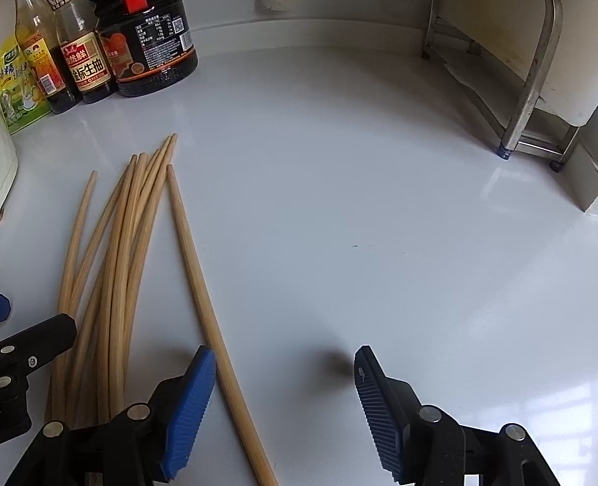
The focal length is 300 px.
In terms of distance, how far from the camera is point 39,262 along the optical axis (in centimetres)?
16.0

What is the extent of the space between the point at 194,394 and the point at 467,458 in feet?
0.286

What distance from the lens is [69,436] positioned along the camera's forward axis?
0.053 meters

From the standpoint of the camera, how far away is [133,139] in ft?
0.753

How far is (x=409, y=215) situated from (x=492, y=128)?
165 millimetres

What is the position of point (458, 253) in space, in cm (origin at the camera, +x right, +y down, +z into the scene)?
(8.9, 0.3, 15.4)

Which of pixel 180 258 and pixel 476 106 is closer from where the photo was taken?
pixel 180 258

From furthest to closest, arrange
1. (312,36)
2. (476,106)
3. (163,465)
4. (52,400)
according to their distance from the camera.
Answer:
(312,36)
(476,106)
(52,400)
(163,465)

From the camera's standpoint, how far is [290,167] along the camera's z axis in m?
0.193

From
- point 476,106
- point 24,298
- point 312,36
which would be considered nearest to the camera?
point 24,298

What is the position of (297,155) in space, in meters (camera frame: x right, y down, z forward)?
(0.000, -0.059, 0.200)

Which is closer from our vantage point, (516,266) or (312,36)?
(516,266)

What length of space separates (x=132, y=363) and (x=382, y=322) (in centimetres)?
12.2

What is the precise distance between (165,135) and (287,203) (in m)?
0.135

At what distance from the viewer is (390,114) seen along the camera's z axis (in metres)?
0.233

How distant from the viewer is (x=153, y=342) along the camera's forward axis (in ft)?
0.423

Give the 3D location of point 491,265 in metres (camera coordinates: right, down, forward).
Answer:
(0.110, 0.009, 0.149)

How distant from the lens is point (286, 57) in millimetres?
312

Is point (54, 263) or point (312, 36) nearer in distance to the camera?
point (54, 263)

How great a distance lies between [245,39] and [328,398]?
1.309 feet

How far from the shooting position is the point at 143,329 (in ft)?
0.435

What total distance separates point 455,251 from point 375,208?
52mm

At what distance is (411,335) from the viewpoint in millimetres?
129
